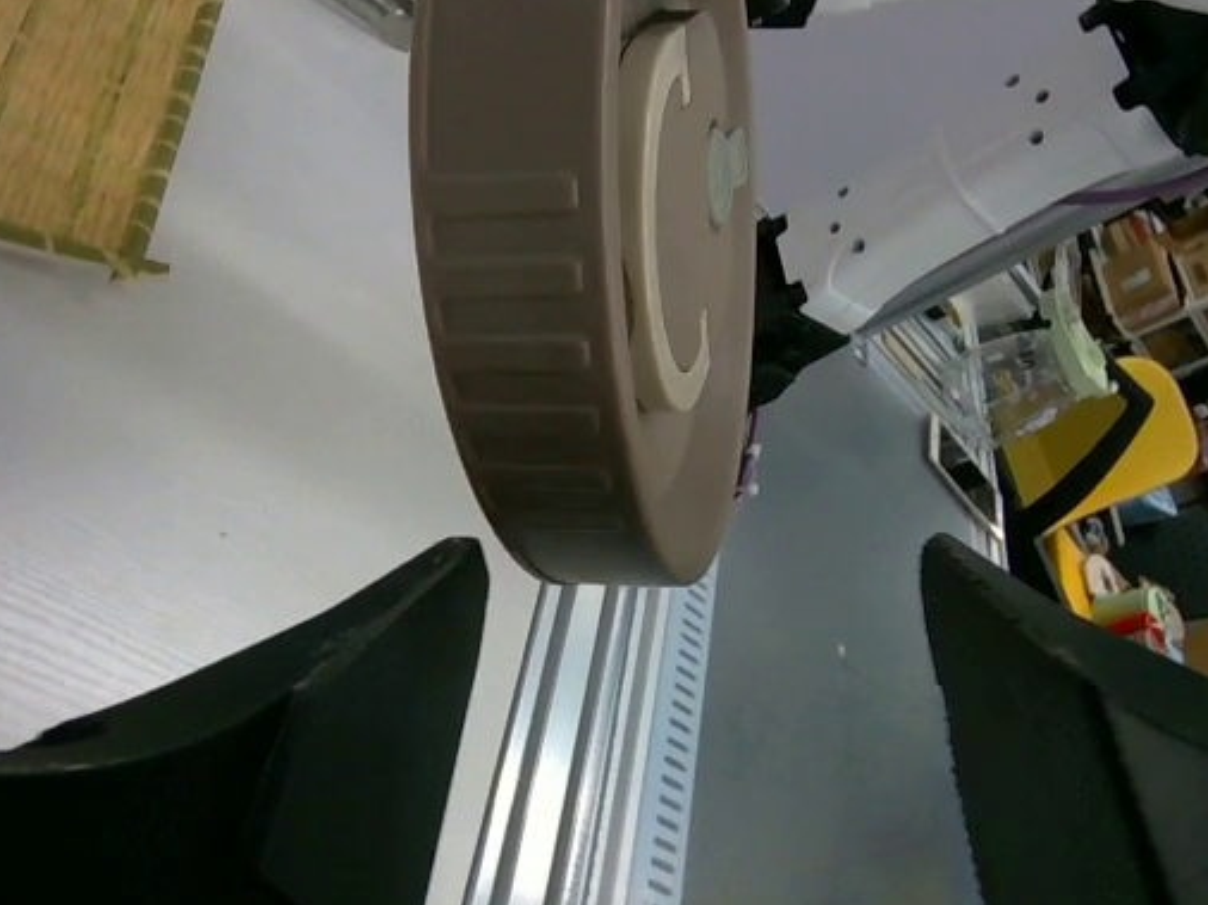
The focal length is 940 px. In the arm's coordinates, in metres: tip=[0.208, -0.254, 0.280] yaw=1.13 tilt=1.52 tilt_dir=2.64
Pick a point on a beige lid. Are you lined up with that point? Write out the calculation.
Beige lid: at (583, 139)
Spot straight below the gripper: (96, 830)
Offset right in the picture ≈ -0.063 m, ignoring height (the point only appears right of the landing spot because of the viewpoint)
Offset up in the picture ≈ 0.004 m
Picture right, in the arm's axes = (cos(yaw), sin(yaw)) = (cos(1.13), sin(1.13)) = (0.427, 0.904)
Picture up, in the arm's axes = (-sin(yaw), cos(yaw)) = (-0.904, 0.427)
Move = offset right × picture right + offset up × picture up = -0.063 × (0.427, 0.904) + 0.004 × (-0.904, 0.427) = (-0.031, -0.055) m
New position = tip + move = (0.208, -0.254) + (-0.031, -0.055) = (0.177, -0.309) m
Length of the move = √((-0.031)² + (-0.055)²) = 0.063 m
Lined up (within 0.02 m)? 0.063 ≥ 0.02, so no
